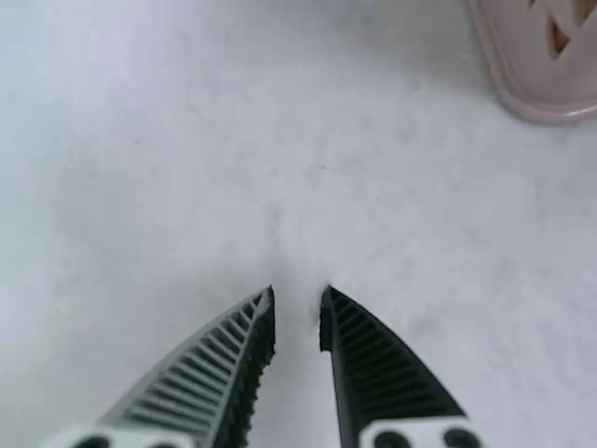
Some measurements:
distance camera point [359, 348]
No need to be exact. Roughly 10 cm.
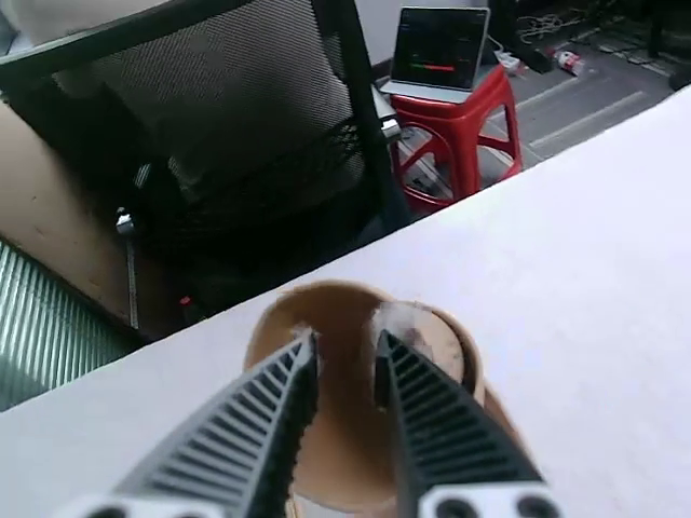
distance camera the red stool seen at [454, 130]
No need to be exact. Roughly 124 cm.
